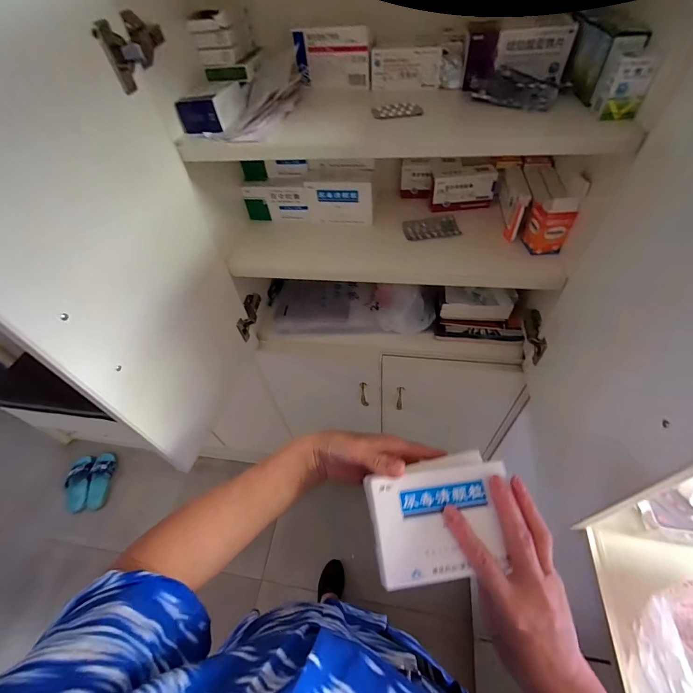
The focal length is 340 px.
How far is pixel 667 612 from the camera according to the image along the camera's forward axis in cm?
35.5

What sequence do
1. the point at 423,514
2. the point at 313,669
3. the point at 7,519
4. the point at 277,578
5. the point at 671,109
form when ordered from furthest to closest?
the point at 7,519
the point at 277,578
the point at 671,109
the point at 423,514
the point at 313,669

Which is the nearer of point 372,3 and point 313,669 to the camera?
point 313,669

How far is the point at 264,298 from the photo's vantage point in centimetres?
84.8

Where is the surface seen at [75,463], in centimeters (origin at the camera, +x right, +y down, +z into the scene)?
(-125.7, 54.5, 158.0)

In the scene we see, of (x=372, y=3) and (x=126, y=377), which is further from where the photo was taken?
(x=372, y=3)

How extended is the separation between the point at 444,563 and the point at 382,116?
55.4 centimetres

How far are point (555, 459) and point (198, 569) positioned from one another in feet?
1.804

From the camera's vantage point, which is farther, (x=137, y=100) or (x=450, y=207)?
(x=450, y=207)

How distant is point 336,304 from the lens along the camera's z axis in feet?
2.667

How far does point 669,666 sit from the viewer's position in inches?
13.07

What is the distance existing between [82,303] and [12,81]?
20.6cm

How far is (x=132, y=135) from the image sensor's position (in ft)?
1.344

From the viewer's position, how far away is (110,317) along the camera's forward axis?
1.378 feet

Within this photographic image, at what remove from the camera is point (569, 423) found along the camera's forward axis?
1.734 feet

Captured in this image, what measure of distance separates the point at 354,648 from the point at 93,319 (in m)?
0.427

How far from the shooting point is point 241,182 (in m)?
0.697

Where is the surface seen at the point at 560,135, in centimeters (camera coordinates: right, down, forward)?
(27.1, -26.7, 43.1)

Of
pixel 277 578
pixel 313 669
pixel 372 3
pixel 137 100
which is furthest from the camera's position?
pixel 277 578

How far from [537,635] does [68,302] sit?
0.539 metres

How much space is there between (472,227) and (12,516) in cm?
208.3

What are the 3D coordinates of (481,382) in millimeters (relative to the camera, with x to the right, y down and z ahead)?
(360, 96, 908)

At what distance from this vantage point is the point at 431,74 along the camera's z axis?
0.535m
